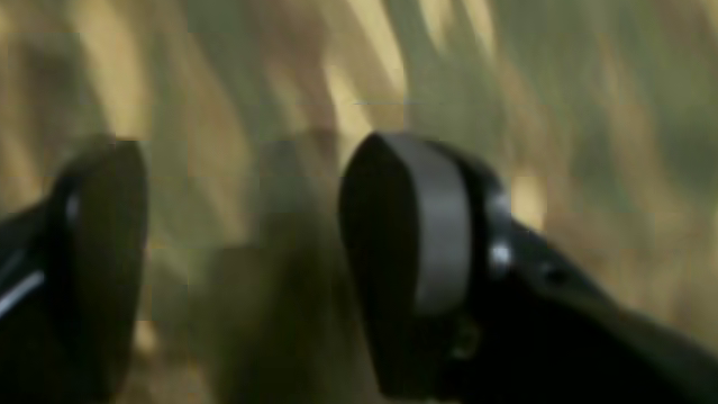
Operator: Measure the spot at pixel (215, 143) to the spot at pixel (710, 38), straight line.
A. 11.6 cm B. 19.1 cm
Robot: A.
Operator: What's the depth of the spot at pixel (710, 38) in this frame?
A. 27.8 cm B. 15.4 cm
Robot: B.
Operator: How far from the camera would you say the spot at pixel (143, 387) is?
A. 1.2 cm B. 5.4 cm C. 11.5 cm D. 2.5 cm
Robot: C.
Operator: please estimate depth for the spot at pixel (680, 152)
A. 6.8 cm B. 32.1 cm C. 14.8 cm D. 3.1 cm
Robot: C.
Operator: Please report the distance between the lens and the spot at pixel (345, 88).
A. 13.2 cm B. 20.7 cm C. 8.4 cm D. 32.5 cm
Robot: A.
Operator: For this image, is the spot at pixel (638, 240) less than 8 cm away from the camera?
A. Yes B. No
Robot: B.
